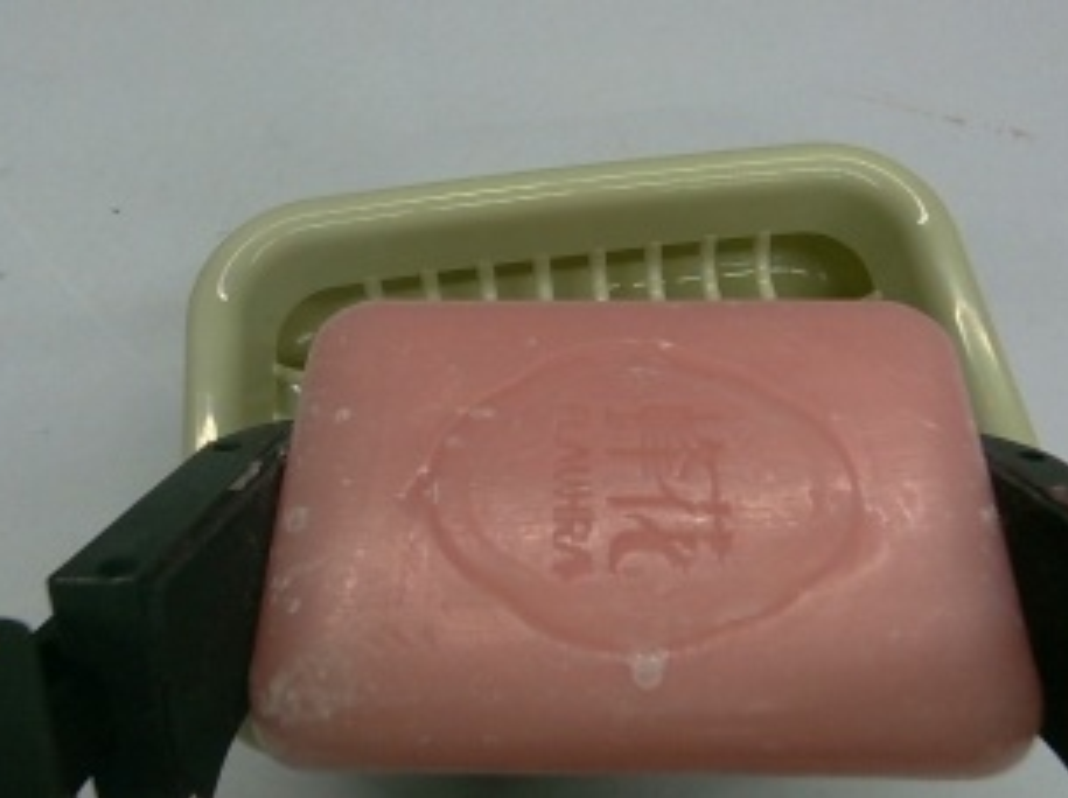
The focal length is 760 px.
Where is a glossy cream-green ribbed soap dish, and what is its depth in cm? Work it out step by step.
Pixel: (915, 225)
Opposite edges: (189, 300), (977, 293)
Apparent size = sqrt((977 - 189)^2 + (300 - 293)^2) = 788 px
True size: about 12.1 cm
Distance = focal length * true size / apparent size = 760 * 12.1 / 788 = 11.7 cm
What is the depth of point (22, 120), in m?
0.167
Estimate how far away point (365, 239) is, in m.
0.123
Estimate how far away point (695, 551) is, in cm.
7.3
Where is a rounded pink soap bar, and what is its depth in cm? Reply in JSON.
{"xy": [646, 540], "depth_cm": 7.3}
